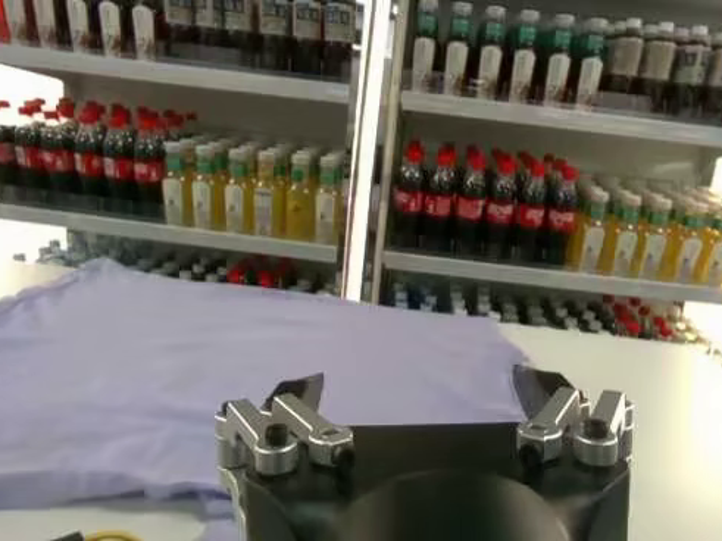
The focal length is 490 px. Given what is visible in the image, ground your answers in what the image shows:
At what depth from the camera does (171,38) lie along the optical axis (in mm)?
1148

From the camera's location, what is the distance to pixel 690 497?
320 millimetres

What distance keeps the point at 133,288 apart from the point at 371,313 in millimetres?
285

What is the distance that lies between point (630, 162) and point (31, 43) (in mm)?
1551

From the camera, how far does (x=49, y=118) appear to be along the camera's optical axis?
1261 mm

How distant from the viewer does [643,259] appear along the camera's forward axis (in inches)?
41.90

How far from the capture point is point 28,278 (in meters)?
0.613

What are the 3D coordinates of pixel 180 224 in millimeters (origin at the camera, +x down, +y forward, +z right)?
(-110, 1212, -428)

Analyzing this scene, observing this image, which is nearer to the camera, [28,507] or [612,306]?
[28,507]

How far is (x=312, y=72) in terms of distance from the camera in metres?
1.128

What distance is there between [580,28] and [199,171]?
91.3cm

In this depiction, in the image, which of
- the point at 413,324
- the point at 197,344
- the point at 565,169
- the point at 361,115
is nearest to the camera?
the point at 197,344

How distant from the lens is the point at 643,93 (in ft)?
3.372

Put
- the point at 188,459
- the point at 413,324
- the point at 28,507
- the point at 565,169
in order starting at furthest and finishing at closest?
the point at 565,169 > the point at 413,324 > the point at 188,459 > the point at 28,507

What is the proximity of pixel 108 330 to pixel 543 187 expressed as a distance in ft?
2.963

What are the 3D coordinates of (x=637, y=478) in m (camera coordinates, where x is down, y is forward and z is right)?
(0.153, 0.335, 0.203)

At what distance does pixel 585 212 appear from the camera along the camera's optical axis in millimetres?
1081

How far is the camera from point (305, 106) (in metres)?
1.442

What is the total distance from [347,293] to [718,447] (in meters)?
0.765

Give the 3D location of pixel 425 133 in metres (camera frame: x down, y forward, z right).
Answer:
(-0.394, 1.393, 0.188)

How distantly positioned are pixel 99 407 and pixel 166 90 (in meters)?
1.305

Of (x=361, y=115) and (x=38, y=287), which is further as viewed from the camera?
(x=361, y=115)

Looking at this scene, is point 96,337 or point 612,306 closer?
point 96,337
